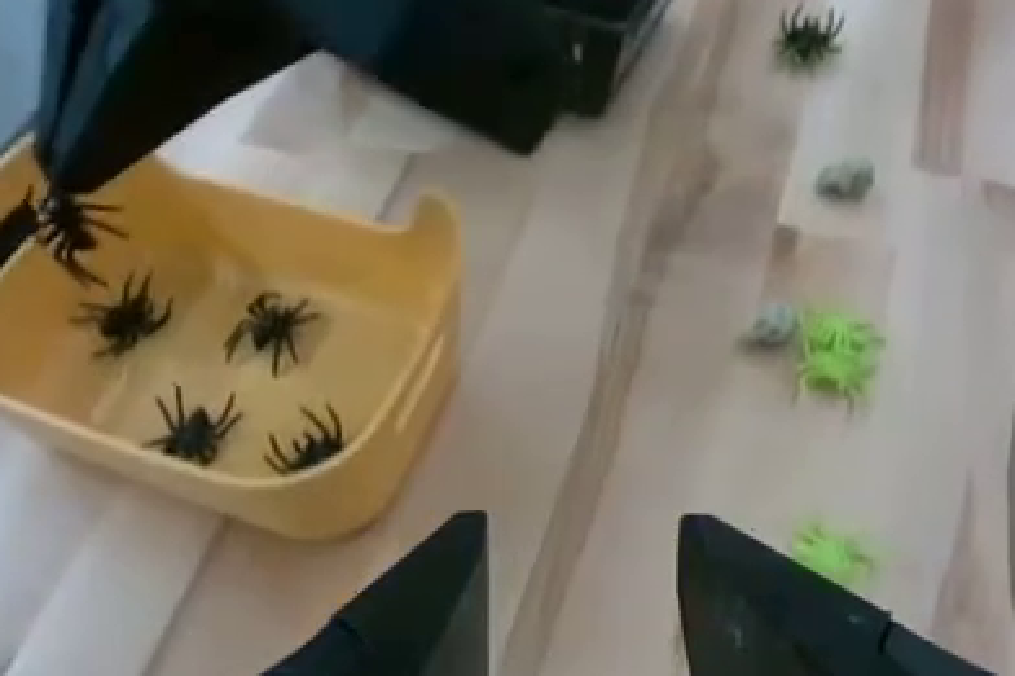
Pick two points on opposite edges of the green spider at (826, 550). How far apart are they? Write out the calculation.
Real size: about 2.3 cm
Edges: (794, 534), (871, 573)
Apparent size = sqrt((871 - 794)^2 + (573 - 534)^2) = 86 px
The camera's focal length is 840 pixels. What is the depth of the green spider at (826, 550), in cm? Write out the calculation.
Depth = focal length * real size / apparent size = 840 * 2.3 / 86 = 22.5 cm
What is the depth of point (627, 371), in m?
0.277
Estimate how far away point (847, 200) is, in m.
0.313
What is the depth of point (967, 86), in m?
0.343
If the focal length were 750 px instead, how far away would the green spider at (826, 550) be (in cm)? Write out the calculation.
Depth = focal length * real size / apparent size = 750 * 2.3 / 86 = 20.1 cm
